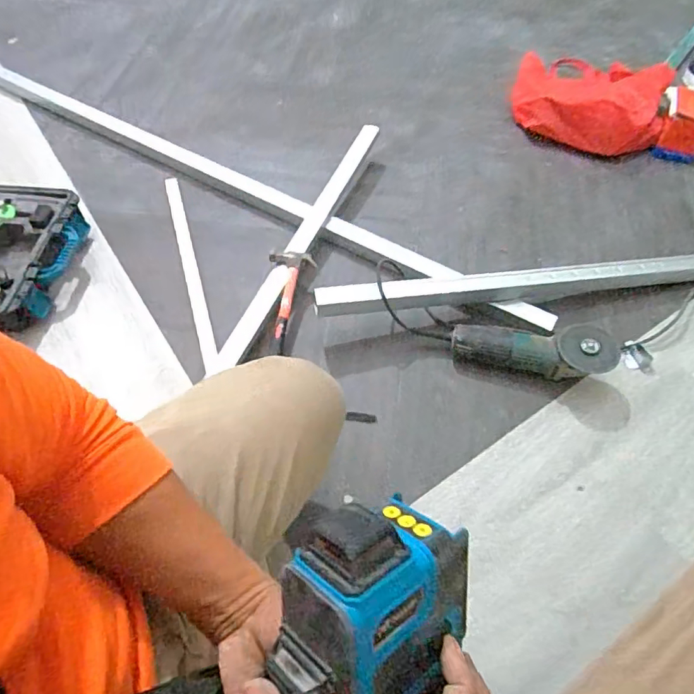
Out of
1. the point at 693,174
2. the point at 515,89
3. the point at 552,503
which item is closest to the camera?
the point at 552,503

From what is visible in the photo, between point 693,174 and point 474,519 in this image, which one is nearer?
point 474,519

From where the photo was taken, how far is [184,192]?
1.165 m

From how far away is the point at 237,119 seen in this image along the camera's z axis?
1501 millimetres

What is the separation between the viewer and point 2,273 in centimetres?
96.5

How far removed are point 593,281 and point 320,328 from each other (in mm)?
516

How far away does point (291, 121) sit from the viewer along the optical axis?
1468 millimetres

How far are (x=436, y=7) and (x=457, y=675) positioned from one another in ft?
6.121

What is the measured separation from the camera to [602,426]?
0.859 metres

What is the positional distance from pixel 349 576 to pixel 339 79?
152.2cm

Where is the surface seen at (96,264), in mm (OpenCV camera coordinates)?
(-516, -170, 1048)

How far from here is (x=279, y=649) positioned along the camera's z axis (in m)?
0.272

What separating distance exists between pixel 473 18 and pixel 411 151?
65.0 centimetres

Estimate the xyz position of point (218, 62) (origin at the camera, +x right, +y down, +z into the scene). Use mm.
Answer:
(-399, -883, 1588)

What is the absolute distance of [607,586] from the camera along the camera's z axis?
2.369 ft

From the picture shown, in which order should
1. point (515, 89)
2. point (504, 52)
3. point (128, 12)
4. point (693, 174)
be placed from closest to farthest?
point (693, 174) < point (515, 89) < point (504, 52) < point (128, 12)

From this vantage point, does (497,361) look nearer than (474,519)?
No

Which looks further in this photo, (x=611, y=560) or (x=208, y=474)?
(x=611, y=560)

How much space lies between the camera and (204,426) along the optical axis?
55.3 centimetres

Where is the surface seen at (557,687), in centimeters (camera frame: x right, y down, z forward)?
(27.6, 44.7, 66.5)

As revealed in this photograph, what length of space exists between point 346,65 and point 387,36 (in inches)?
6.61

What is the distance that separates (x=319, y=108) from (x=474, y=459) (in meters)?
1.100

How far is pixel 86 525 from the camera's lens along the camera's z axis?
369 mm
